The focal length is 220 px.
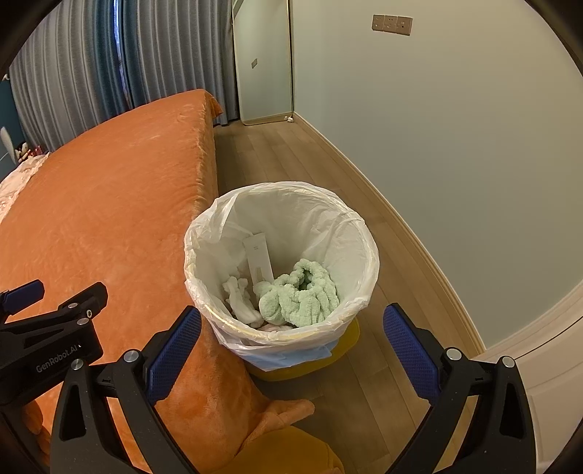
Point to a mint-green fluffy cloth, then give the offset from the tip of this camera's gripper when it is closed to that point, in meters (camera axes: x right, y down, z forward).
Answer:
(302,292), offset (0.014, 0.032, 0.201)

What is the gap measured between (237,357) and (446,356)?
0.303m

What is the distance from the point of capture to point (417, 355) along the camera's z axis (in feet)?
0.228

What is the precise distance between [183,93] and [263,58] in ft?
2.782

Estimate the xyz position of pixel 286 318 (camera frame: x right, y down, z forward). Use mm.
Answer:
(-10, 113, 340)

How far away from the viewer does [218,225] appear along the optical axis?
0.308m

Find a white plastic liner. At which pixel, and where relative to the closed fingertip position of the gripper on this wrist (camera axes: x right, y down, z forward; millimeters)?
[350, 233], offset (87, -54, 209)

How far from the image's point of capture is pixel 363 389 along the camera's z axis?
593 mm

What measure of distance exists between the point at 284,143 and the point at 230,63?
2.971 ft

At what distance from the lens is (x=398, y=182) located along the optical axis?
0.931 m

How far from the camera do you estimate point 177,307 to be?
0.846 feet

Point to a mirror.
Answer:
(262, 58)

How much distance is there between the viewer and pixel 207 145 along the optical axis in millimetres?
652

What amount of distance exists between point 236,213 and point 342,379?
60.2 cm

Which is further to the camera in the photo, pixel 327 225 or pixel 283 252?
pixel 283 252

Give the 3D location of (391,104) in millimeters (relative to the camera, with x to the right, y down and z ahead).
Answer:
(435, -620, 787)

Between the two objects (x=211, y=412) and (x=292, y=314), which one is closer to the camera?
(x=211, y=412)

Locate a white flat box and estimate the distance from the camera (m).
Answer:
(259, 261), 0.424 m

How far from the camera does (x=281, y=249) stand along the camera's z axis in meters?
0.450

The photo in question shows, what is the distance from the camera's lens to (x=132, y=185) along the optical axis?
0.428m

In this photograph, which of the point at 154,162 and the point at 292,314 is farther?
the point at 154,162
